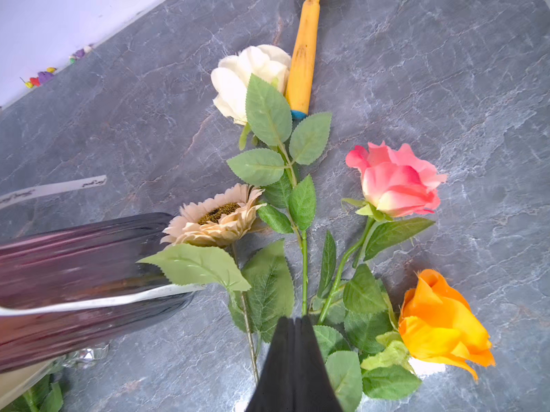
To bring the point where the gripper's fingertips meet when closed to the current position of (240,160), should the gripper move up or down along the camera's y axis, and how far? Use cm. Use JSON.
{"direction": "up", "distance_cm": 8.7}

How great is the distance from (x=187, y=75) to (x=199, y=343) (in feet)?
0.960

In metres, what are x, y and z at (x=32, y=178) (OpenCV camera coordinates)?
(-0.343, -0.038, 0.353)

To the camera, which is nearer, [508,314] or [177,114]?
[508,314]

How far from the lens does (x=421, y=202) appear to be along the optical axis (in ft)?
0.505

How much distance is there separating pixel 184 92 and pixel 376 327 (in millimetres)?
316

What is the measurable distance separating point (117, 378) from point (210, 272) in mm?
217

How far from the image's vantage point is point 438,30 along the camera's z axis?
207 millimetres

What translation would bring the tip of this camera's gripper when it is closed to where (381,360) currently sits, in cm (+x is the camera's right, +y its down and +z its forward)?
(8.1, 7.1, 9.2)

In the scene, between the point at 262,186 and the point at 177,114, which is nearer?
the point at 262,186

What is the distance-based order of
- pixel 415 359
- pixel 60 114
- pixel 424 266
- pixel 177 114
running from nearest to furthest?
pixel 415 359 < pixel 424 266 < pixel 177 114 < pixel 60 114

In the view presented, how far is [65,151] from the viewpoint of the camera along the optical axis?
0.337 m

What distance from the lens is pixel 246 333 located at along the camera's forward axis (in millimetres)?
241

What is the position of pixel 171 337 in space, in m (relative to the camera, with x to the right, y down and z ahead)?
(-0.117, 0.140, 0.278)

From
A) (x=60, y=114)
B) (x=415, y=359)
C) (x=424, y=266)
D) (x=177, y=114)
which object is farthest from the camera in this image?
(x=60, y=114)

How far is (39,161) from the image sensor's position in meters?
0.351

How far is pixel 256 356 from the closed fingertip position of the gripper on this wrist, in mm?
182

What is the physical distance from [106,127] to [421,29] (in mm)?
385

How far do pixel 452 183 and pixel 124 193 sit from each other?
1.199 ft

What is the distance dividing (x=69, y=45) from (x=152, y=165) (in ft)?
0.688

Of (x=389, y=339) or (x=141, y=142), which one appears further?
(x=141, y=142)

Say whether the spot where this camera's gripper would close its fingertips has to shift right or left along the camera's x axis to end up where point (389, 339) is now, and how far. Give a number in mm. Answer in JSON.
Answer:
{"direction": "right", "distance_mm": 89}

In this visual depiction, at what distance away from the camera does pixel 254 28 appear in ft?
0.858

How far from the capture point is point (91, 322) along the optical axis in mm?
167

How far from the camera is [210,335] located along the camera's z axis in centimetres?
26.4

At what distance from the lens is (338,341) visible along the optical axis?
0.714ft

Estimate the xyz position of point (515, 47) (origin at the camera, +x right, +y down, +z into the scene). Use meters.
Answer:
(0.215, -0.133, 0.188)
